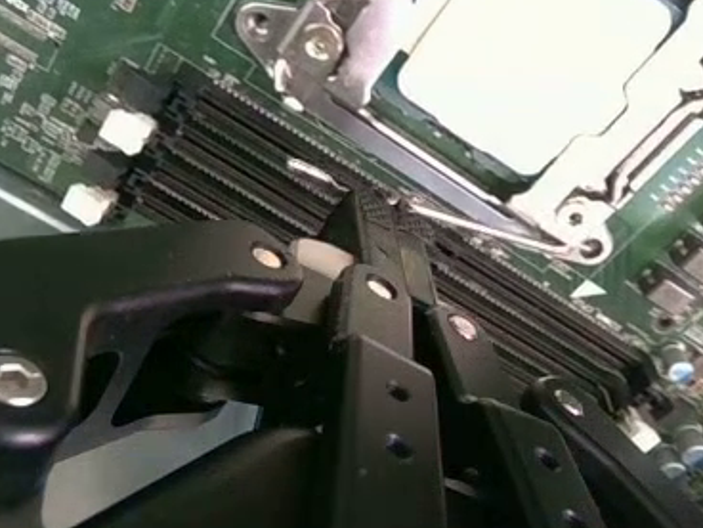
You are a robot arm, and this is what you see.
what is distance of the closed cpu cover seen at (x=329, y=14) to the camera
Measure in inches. 6 inches
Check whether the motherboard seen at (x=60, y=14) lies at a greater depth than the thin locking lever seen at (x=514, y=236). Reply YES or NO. NO
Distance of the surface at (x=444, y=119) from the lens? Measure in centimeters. 16 centimeters
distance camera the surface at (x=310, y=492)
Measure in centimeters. 8 centimeters
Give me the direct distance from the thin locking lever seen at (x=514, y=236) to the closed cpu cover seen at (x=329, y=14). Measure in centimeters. 7 centimeters
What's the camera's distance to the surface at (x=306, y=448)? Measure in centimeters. 9 centimeters
